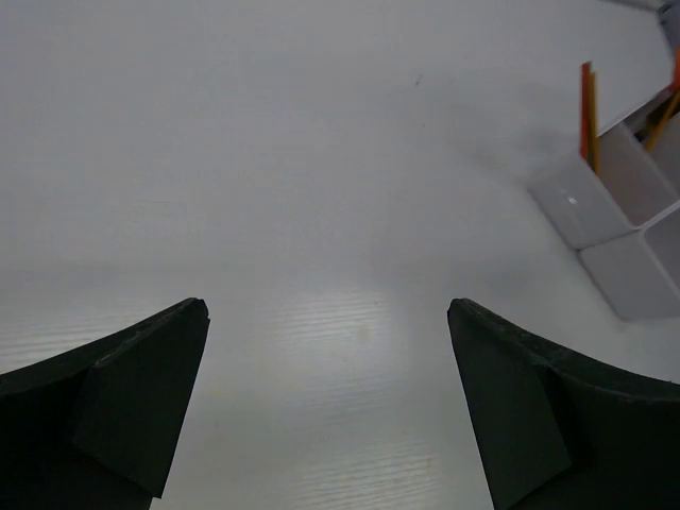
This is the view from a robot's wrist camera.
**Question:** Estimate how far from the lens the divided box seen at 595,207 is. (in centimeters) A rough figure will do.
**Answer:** Around 40 centimeters.

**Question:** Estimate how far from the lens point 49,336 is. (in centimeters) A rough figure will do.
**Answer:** Around 27 centimeters.

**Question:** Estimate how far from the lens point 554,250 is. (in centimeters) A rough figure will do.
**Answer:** Around 44 centimeters.

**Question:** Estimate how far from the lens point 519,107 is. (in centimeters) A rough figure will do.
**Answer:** Around 48 centimeters.

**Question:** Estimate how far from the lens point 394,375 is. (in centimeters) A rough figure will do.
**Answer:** Around 34 centimeters.

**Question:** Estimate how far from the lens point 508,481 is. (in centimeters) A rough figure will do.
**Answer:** Around 10 centimeters.

